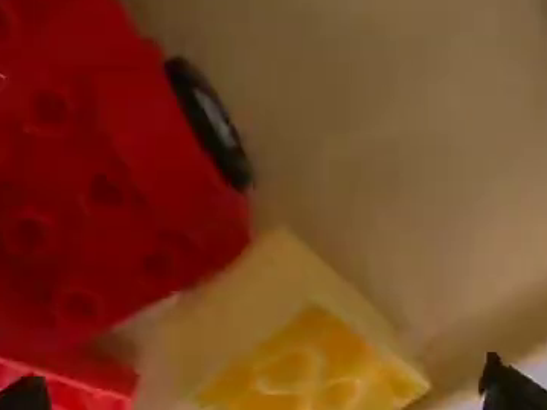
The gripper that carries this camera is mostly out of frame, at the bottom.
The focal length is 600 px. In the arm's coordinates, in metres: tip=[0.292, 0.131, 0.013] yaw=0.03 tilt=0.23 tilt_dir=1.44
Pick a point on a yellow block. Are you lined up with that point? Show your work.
Yellow block: at (297, 374)
Where the gripper would land: (266, 360)
Offset right in the picture ≈ 0.006 m
Offset up in the picture ≈ -0.005 m
Picture right, in the arm's axes = (cos(yaw), sin(yaw)) = (cos(0.03), sin(0.03)) = (1.000, 0.030)
Picture up, in the arm's axes = (-sin(yaw), cos(yaw)) = (-0.030, 1.000)
Move = offset right * picture right + offset up * picture up = 0.006 * (1.000, 0.030) + (-0.005) * (-0.030, 1.000) = (0.006, -0.005) m
New position = tip + move = (0.292, 0.131) + (0.006, -0.005) = (0.298, 0.126) m
Length of the move = sqrt(0.006^2 + (-0.005)^2) = 0.008 m
Lined up (within 0.02 m)? 0.008 < 0.02, so yes
